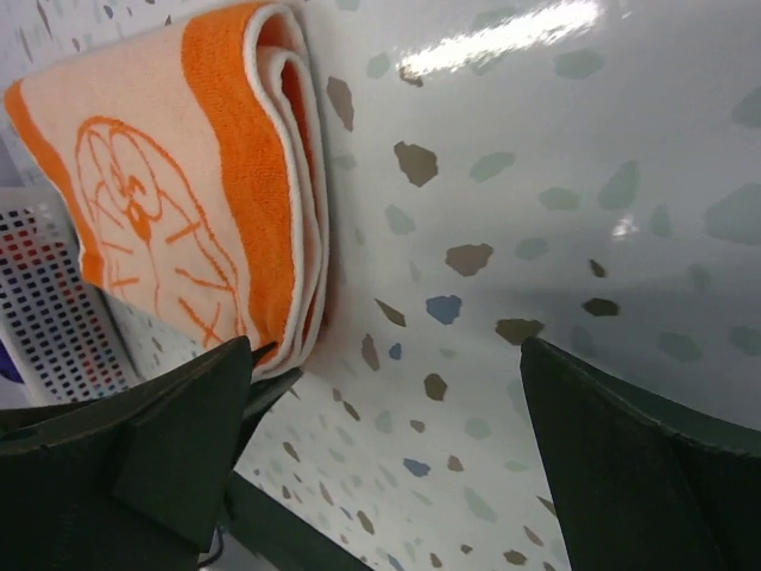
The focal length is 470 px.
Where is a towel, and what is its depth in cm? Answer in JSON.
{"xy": [173, 136], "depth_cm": 23.1}
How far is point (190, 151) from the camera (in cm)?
22.6
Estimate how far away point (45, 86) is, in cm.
31.0
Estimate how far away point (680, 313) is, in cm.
12.5
